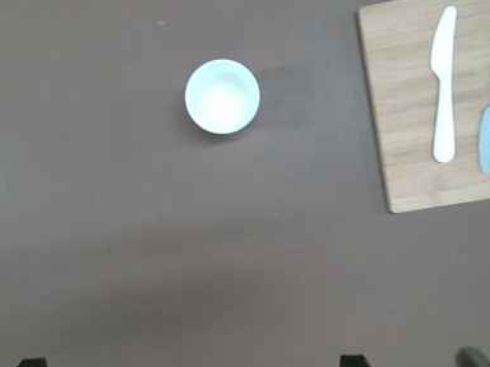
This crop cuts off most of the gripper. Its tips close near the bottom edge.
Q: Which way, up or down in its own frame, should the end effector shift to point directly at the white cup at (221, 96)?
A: Up
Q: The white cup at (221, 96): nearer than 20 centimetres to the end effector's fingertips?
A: Nope
